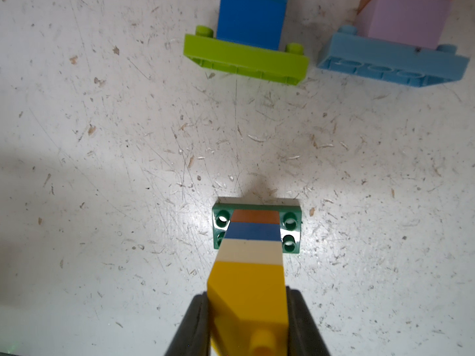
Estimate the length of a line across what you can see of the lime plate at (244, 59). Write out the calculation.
Real size: about 6.2 cm
Edges: (184, 43), (307, 67)
Size in pixels = sqrt((307 - 184)^2 + (67 - 43)^2) = 125 px
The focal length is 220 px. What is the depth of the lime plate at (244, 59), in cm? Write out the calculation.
Distance from the camera = focal length * real size / size in pixels = 220 * 6.2 / 125 = 10.9 cm
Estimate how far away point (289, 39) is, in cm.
13.4
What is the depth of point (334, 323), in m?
0.181
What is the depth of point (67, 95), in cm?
15.2
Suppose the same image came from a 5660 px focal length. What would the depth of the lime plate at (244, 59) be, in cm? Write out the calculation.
Distance from the camera = focal length * real size / size in pixels = 5660 * 6.2 / 125 = 280.7 cm
